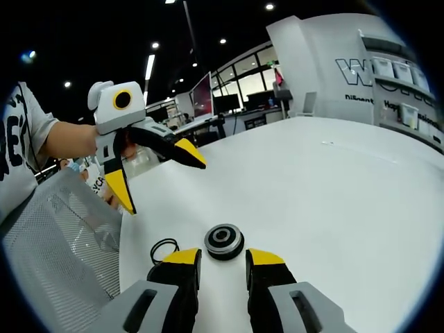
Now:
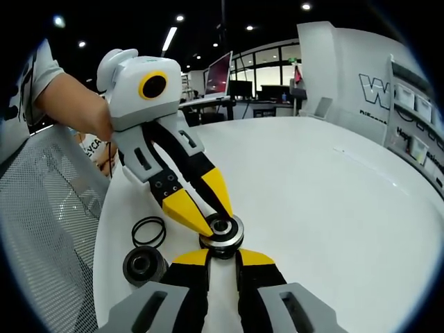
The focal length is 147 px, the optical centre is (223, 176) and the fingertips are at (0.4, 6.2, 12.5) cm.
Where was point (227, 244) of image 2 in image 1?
[230, 248]
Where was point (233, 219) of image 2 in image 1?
[231, 228]
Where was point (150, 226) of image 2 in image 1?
[165, 247]
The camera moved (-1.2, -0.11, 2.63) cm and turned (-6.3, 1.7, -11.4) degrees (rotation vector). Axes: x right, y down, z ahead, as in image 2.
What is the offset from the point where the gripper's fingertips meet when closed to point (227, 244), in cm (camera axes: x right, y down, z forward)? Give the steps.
Match in image 1: (230, 248)
Lens distortion: too large to triangulate
Estimated depth ≈ 11.5 cm
Right of the camera ≈ 0.3 cm
Down from the camera ≈ 5.7 cm
From the fingertips = (right, down, depth) − fingertips = (0.3, 5.7, 11.5) − (0.4, 6.2, 12.5) = (-0.1, -0.5, -1.0) cm
If I closed now, would that point be between the fingertips? yes
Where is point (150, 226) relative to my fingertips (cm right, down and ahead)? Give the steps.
Match in image 1: (165, 247)
Lens distortion: too large to triangulate
Estimated depth ≈ 15.2 cm
Right of the camera ≈ -8.6 cm
Down from the camera ≈ 5.9 cm
From the fingertips = (right, down, depth) − fingertips = (-8.6, 5.9, 15.2) − (0.4, 6.2, 12.5) = (-9.0, -0.3, 2.7) cm
If I closed now, would that point be between the fingertips? no
